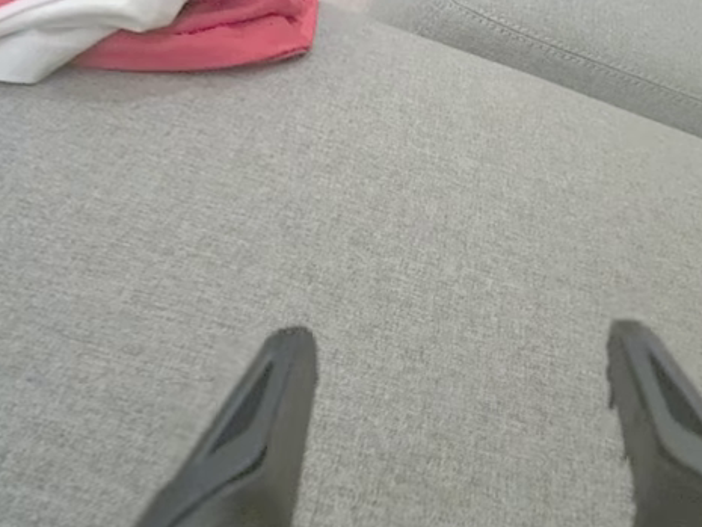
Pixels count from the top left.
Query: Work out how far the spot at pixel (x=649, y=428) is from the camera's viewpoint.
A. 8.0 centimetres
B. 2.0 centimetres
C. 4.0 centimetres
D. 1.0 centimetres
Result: A.
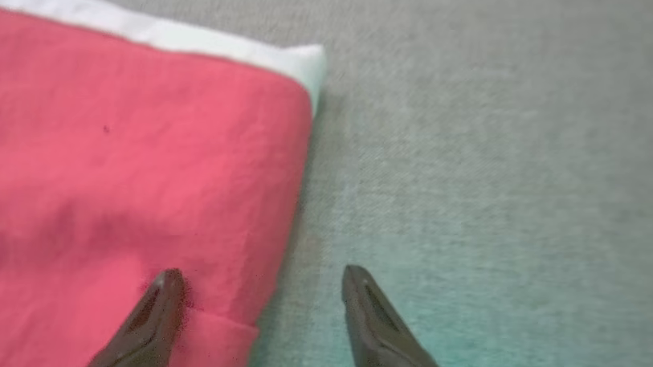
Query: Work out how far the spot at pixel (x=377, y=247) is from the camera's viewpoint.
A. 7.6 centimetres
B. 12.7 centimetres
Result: B.
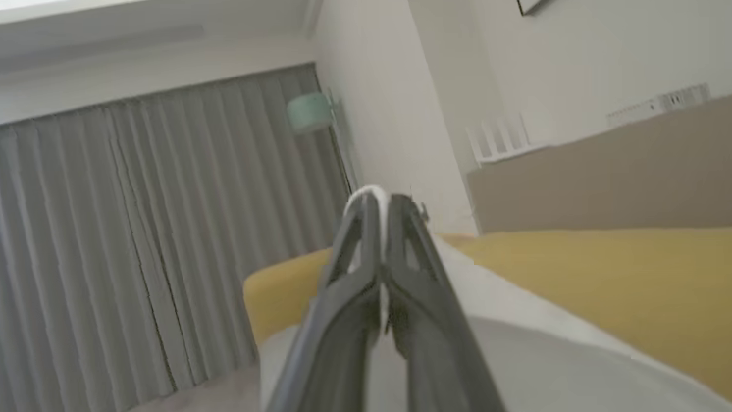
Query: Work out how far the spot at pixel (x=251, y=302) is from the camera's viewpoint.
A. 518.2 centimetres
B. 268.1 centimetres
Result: B.
